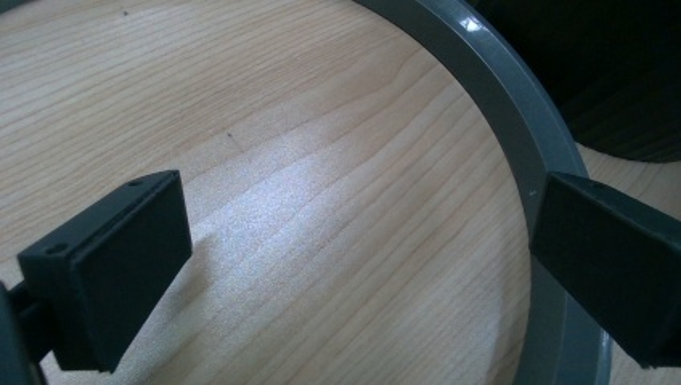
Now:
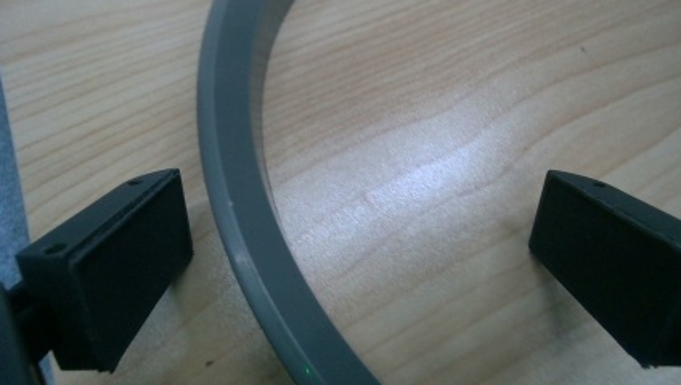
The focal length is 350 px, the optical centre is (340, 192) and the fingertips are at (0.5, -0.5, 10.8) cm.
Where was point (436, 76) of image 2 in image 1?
[62, 191]
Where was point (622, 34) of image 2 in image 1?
[269, 114]
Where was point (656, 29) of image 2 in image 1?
[300, 106]
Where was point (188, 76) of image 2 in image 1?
out of view
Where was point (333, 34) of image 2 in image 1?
out of view
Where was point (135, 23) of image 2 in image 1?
out of view
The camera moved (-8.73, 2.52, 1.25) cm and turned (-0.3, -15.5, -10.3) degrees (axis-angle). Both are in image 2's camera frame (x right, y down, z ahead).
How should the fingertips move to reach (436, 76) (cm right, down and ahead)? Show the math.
Same point in image 1: (62, 191)
Lens distortion: small
Without the rotation = (62, 191) rotated by (0.3, 15.5, 10.3) degrees = (195, 155)
Disparity in x = 195 - 436 = -241 px
Pixels from centre = 195 - 340 = -145 px
Depth = (focal length × move right - pixels from centre × move ahead) / disparity = (350 × (-8.73) - (-145) × 1.25) / (-241) = (-3055.5 - (-181.25)) / (-241) = -2874.25 / (-241) = 11.9 cm
Right of the camera = (x - centre x) × depth / focal length = (436 - 340) × 11.9 / 350 = 3.3 cm
Down from the camera = (y - centre y) × depth / focal length = (76 - 192) × 11.9 / 350 = -3.9 cm
From the fingertips = (right, down, depth) - fingertips = (3.3, -3.9, 11.9) - (0.5, -0.5, 10.8) = (2.8, -3.4, 1.1) cm
Would closing now pinch that exact spot? no
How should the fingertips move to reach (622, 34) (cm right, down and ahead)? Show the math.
Same point in image 1: (269, 114)
Lens distortion: small
Without the rotation = (269, 114) rotated by (0.3, 15.5, 10.3) degrees = (379, 110)
Disparity in x = 379 - 622 = -243 px
Pixels from centre = 379 - 340 = 39 px
Depth = (focal length × move right - pixels from centre × move ahead) / disparity = (350 × (-8.73) - 39 × 1.25) / (-243) = (-3055.5 - 48.75) / (-243) = -3104.25 / (-243) = 12.8 cm
Right of the camera = (x - centre x) × depth / focal length = (622 - 340) × 12.8 / 350 = 10.3 cm
Down from the camera = (y - centre y) × depth / focal length = (34 - 192) × 12.8 / 350 = -5.8 cm
From the fingertips = (right, down, depth) - fingertips = (10.3, -5.8, 12.8) - (0.5, -0.5, 10.8) = (9.8, -5.3, 2.0) cm
Would closing now pinch that exact spot? no
